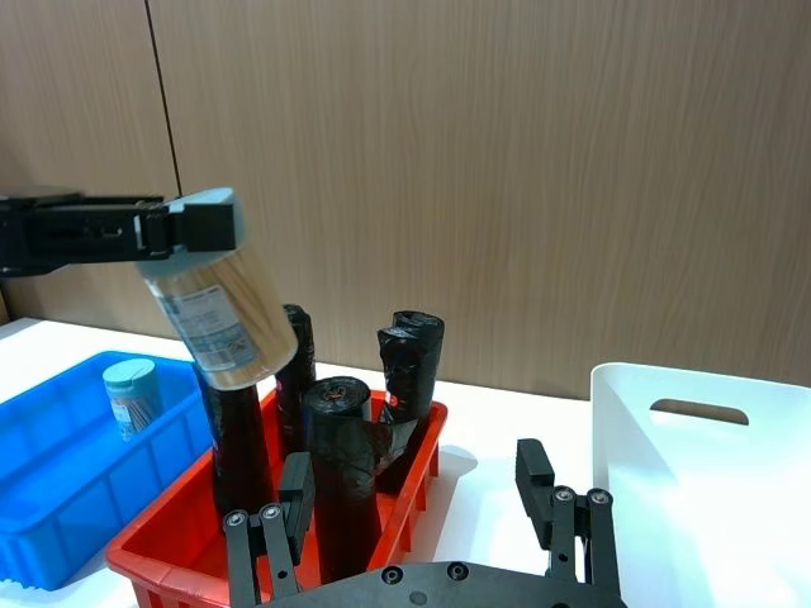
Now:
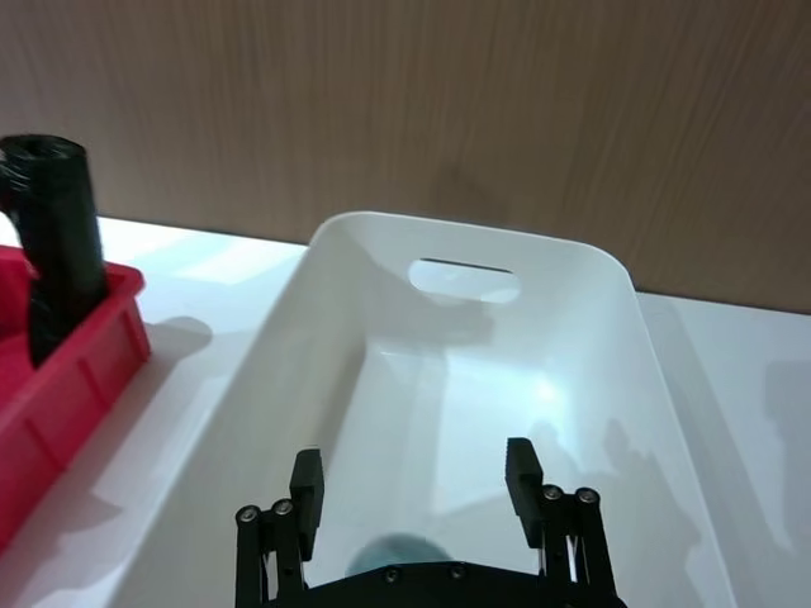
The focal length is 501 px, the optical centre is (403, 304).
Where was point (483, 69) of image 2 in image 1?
[684, 260]
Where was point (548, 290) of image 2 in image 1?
[774, 425]
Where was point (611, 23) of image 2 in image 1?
[788, 227]
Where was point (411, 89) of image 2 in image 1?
[625, 275]
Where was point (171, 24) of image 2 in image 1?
[450, 238]
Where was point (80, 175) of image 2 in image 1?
[440, 336]
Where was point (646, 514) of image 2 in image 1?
out of view
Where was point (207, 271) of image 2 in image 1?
[454, 411]
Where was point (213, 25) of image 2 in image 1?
[479, 238]
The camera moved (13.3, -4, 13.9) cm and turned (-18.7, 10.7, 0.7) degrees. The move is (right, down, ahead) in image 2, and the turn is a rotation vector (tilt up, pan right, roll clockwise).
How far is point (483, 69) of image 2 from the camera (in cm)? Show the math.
In image 1: (684, 260)
Lens distortion: small
With the camera's turn undone = (684, 260) rotated by (18.7, -10.7, -0.7) degrees = (587, 92)
Shift in x = 587 - 483 = 104 px
Pixels from centre = 587 - 403 = 184 px
Depth = (focal length · move right - pixels from centre · move ahead) / shift = (501 · 13.3 - 184 · 13.9) / 104 = (6663.3 - 2557.6) / 104 = 4105.7 / 104 = 39.5 cm
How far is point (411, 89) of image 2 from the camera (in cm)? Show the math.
In image 1: (625, 275)
Lens distortion: small
With the camera's turn undone = (625, 275) rotated by (18.7, -10.7, -0.7) degrees = (530, 106)
Shift in x = 530 - 411 = 119 px
Pixels from centre = 530 - 403 = 127 px
Depth = (focal length · move right - pixels from centre · move ahead) / shift = (501 · 13.3 - 127 · 13.9) / 119 = (6663.3 - 1765.3) / 119 = 4898 / 119 = 41.2 cm
